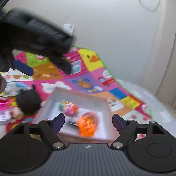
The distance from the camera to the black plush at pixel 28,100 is 25.7 cm.
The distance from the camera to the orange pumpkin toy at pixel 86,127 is 25.1 cm.
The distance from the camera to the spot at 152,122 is 8.0 cm.
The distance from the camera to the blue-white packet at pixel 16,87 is 30.2 cm.
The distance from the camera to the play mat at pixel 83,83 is 62.6 cm.
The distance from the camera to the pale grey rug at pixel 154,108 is 59.8 cm.
